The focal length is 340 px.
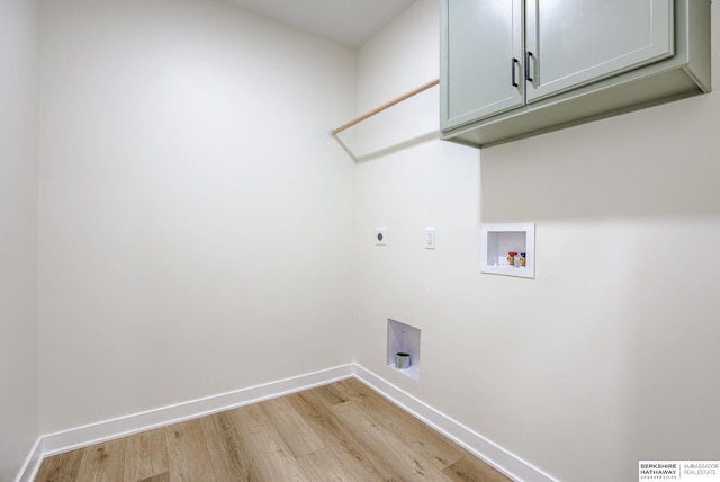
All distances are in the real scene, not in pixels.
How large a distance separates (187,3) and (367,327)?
2.47m

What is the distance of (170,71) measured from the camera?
2.02 meters

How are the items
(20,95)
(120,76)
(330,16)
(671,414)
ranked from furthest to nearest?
(330,16)
(120,76)
(20,95)
(671,414)

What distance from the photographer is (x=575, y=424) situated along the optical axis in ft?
4.57

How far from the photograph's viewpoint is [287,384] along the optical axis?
2436 mm

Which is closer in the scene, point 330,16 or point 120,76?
point 120,76

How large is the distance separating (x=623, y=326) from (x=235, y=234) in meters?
2.09

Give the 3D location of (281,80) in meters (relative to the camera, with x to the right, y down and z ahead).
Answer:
(-0.56, -1.15, 2.41)

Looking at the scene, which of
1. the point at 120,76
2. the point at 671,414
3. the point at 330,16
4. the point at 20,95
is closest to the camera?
the point at 671,414

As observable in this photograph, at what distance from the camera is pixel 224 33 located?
2182 mm

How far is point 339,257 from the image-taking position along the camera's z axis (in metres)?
2.69

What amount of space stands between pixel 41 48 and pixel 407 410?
2.86 metres

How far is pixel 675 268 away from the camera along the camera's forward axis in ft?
3.71

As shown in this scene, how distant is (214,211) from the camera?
2.16 m

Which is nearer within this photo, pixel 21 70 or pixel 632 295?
pixel 632 295

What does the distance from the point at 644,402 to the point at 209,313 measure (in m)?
2.21

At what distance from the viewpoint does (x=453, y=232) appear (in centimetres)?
190

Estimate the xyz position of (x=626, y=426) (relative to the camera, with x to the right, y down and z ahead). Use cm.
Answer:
(99, 69, 125)

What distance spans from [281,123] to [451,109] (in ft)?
4.40

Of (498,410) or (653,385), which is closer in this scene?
(653,385)

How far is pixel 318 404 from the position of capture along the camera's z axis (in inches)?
89.6

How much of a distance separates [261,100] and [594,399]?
97.4 inches

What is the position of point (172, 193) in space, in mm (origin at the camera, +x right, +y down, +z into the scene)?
(-1131, -289, 2033)
